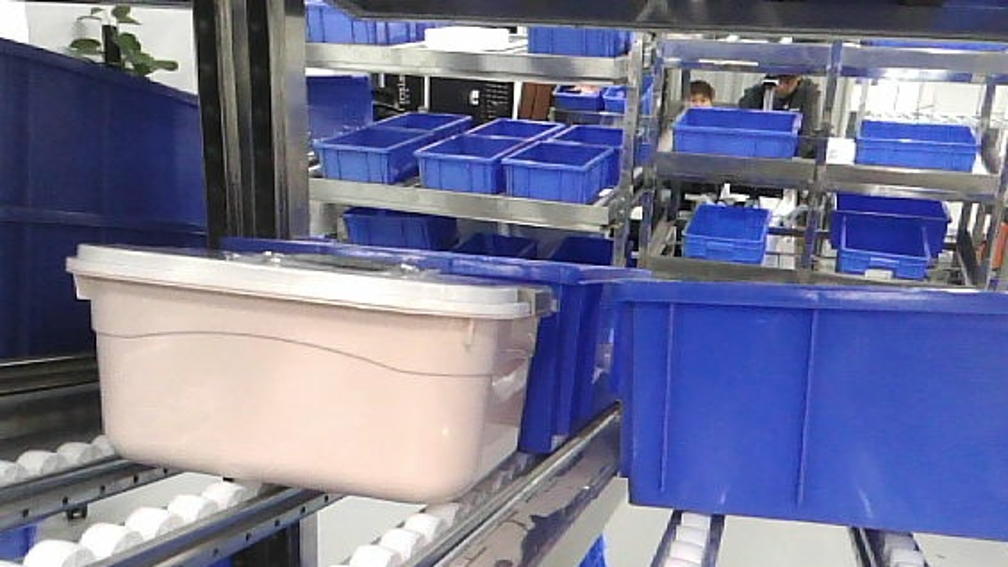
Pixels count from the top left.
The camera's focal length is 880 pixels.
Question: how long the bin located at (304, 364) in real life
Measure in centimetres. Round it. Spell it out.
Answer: twenty-nine centimetres

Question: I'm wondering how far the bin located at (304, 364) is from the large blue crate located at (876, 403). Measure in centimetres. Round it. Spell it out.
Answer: thirty-eight centimetres

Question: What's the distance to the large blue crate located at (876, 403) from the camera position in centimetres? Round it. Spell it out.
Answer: sixty-one centimetres

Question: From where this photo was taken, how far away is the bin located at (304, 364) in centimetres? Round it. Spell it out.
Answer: fifty-seven centimetres

